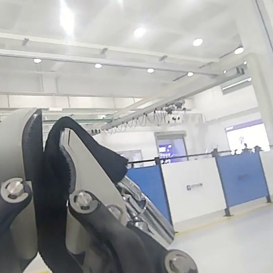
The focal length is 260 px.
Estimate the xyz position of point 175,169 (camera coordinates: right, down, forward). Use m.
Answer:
(0.639, 0.584, 4.911)

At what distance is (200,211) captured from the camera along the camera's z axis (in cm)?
499.5

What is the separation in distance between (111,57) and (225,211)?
3.944 metres

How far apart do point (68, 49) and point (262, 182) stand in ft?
16.169

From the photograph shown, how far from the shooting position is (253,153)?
6.291 m

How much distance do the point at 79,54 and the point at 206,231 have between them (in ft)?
13.651

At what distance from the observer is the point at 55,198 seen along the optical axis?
0.111 meters

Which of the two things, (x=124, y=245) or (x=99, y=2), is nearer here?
(x=124, y=245)

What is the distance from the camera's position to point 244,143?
7.209 metres

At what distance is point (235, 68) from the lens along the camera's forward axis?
24.267ft

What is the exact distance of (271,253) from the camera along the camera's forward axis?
323.5 centimetres

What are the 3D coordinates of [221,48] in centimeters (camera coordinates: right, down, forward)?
(213.5, -228.8, 757.8)

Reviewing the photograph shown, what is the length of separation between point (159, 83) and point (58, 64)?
302.1 centimetres

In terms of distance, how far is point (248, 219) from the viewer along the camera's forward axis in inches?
192.90

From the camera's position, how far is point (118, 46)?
20.248 feet

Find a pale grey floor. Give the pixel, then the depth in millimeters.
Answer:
(234, 250), 3476 millimeters

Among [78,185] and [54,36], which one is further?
[54,36]

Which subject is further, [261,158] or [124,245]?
[261,158]
